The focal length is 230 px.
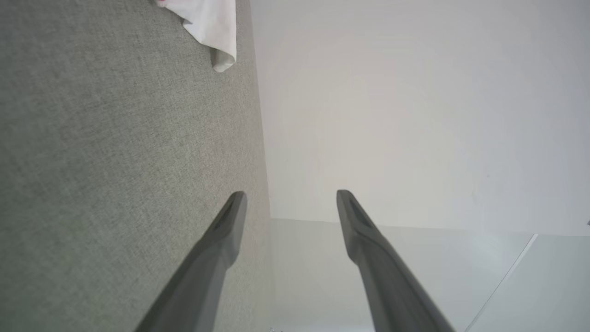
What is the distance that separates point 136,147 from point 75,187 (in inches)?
1.51

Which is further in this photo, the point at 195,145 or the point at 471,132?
the point at 471,132

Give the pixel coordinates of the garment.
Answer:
[209,27]

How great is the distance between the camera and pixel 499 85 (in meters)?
0.497

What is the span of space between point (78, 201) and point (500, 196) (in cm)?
86.5

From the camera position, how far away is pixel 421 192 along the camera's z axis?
696 millimetres

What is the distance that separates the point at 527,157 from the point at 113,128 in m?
0.815

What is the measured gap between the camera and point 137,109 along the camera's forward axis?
0.448ft

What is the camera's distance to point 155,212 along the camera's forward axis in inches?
6.27

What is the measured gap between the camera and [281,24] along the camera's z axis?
1.809 feet

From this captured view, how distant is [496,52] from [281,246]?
34.74 inches

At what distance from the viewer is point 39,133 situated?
3.65 inches

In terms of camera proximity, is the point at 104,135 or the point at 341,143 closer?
the point at 104,135

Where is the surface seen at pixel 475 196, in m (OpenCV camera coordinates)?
(0.531, 0.104, 0.647)

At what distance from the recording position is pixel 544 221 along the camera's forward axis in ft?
2.048

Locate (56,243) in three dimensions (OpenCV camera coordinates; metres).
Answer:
(-0.113, 0.039, 0.103)

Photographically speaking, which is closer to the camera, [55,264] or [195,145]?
[55,264]

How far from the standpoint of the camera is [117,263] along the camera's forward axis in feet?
0.440
